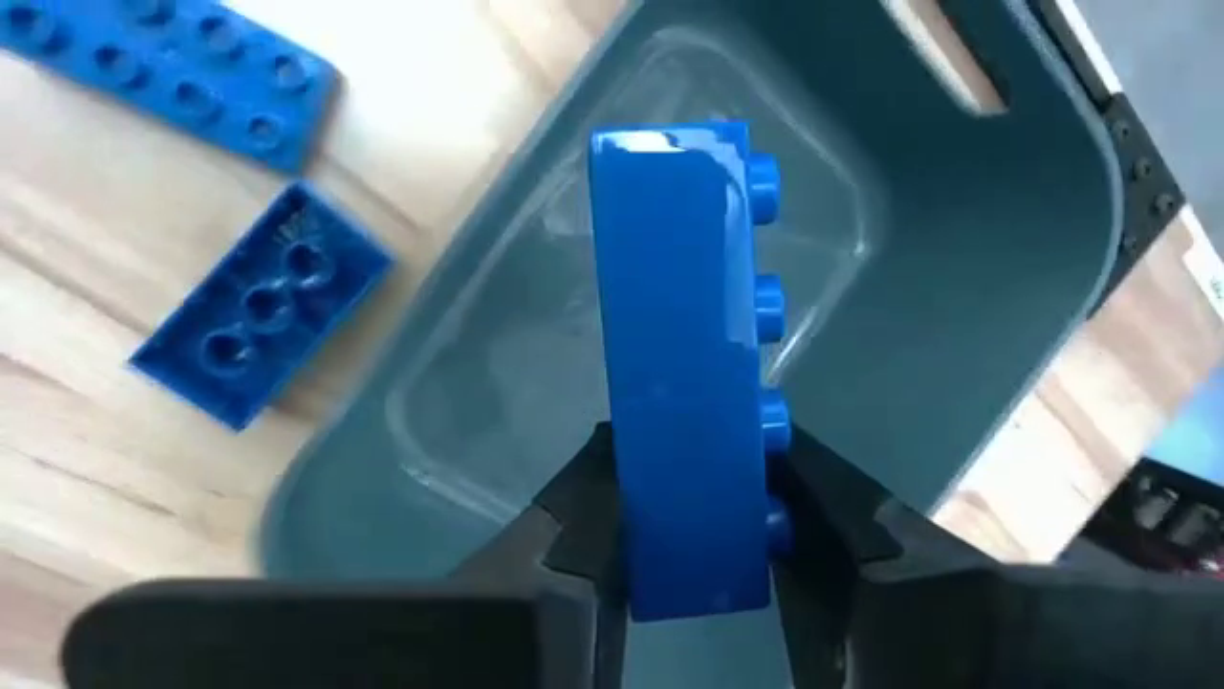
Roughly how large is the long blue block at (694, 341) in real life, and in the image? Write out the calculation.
Actual size ~ 6.1 cm
Opposite edges: (680, 124), (712, 611)
Apparent size = sqrt((712 - 680)**2 + (611 - 124)**2) = 488 px
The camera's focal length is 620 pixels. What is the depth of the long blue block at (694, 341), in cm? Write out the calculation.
Depth = focal length * actual size / apparent size = 620 * 6.1 / 488 = 7.8 cm
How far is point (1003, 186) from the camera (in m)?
0.184
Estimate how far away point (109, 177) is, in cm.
16.2
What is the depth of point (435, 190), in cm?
18.6
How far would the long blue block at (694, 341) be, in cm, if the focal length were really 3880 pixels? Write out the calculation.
Depth = focal length * actual size / apparent size = 3880 * 6.1 / 488 = 48.5 cm
